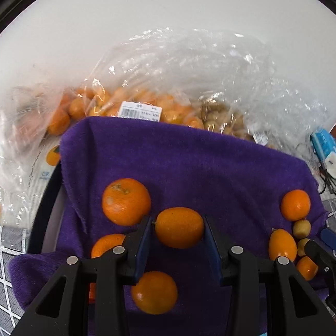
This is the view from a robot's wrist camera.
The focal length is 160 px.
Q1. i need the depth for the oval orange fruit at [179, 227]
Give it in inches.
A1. 3.8

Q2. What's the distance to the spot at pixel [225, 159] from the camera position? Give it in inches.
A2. 7.3

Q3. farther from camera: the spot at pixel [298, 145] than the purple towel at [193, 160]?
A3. Yes

